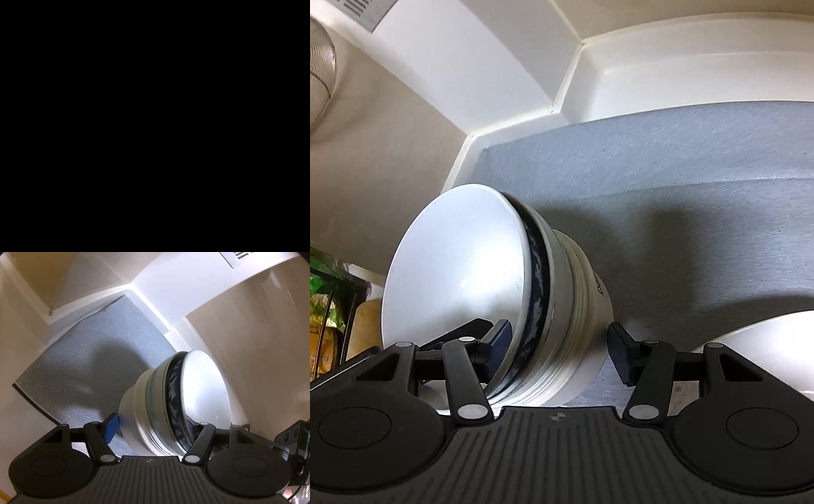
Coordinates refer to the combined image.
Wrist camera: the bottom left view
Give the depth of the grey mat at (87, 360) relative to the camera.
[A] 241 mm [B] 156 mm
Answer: [B] 156 mm
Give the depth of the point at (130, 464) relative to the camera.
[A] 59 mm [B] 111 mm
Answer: [A] 59 mm
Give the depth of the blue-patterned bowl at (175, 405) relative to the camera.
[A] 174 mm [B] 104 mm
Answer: [B] 104 mm
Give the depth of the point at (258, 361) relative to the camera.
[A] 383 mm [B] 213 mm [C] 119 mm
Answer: [A] 383 mm
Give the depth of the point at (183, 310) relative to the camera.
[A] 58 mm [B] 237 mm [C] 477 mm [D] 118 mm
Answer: [B] 237 mm
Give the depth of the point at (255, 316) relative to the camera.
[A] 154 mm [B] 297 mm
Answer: [B] 297 mm
